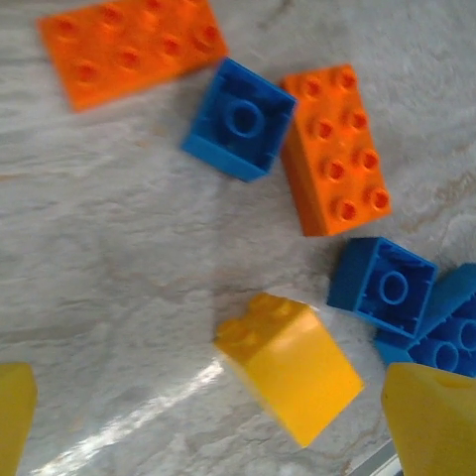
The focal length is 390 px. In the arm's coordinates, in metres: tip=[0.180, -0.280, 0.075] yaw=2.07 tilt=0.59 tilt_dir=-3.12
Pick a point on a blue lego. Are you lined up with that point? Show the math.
Blue lego: at (241, 123)
Going straight down, the gripper lands at: (162, 340)
Gap right in the image ≈ 0.024 m
Gap up in the image ≈ 0.080 m
Image right, in the arm's axes = (cos(yaw), sin(yaw)) = (cos(2.07), sin(2.07)) = (-0.479, 0.878)
Image up, in the arm's axes = (-sin(yaw), cos(yaw)) = (-0.878, -0.479)
Move = gap right × image right + gap up × image up = 0.024 × (-0.479, 0.878) + 0.080 × (-0.878, -0.479) = (-0.082, -0.017) m
New position = tip + move = (0.180, -0.280) + (-0.082, -0.017) = (0.098, -0.297) m
Length of the move = √((-0.082)² + (-0.017)²) = 0.084 m
Lined up (within 0.02 m)? 0.084 ≥ 0.02, so no
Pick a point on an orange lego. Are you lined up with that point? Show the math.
Orange lego: at (329, 156)
Going straight down, the gripper lands at: (162, 340)
Gap right in the image ≈ 0.060 m
Gap up in the image ≈ 0.071 m
Image right, in the arm's axes = (cos(yaw), sin(yaw)) = (cos(2.07), sin(2.07)) = (-0.479, 0.878)
Image up, in the arm's axes = (-sin(yaw), cos(yaw)) = (-0.878, -0.479)
Move = gap right × image right + gap up × image up = 0.060 × (-0.479, 0.878) + 0.071 × (-0.878, -0.479) = (-0.091, 0.019) m
New position = tip + move = (0.180, -0.280) + (-0.091, 0.019) = (0.089, -0.261) m
Length of the move = √((-0.091)² + 0.019²) = 0.093 m
Lined up (within 0.02 m)? 0.093 ≥ 0.02, so no
